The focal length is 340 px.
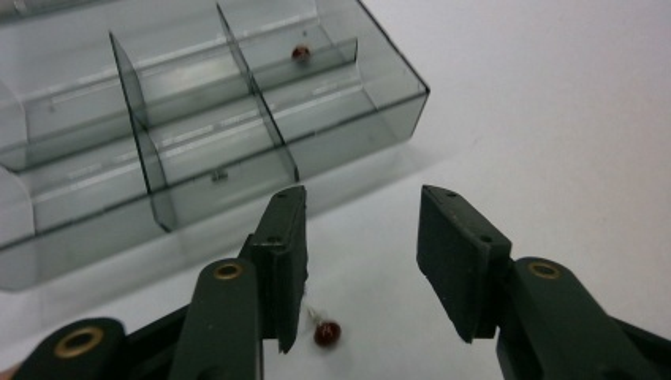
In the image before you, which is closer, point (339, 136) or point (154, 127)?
point (339, 136)

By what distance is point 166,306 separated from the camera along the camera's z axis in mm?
142

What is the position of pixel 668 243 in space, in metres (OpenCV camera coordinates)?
(0.158, 0.025, 0.161)

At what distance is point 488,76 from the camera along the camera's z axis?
0.208m

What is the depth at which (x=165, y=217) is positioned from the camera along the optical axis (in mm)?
134

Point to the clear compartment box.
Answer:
[238, 119]

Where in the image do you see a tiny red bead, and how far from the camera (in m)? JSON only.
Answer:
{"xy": [328, 333], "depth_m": 0.133}

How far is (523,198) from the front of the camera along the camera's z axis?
0.558ft

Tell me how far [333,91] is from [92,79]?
139mm

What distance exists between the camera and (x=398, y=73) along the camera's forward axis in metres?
0.157

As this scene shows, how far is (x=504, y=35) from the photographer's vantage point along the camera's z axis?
0.226 metres

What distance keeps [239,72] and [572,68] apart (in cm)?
20.6

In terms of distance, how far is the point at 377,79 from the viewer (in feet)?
0.585

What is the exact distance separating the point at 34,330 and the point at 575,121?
0.281m

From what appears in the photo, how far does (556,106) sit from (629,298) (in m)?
0.108

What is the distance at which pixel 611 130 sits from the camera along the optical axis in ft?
0.630

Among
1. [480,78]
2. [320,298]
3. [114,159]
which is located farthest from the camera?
[480,78]

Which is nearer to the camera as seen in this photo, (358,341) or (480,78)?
(358,341)

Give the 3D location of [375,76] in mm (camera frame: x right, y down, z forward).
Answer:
(22, -59, 179)
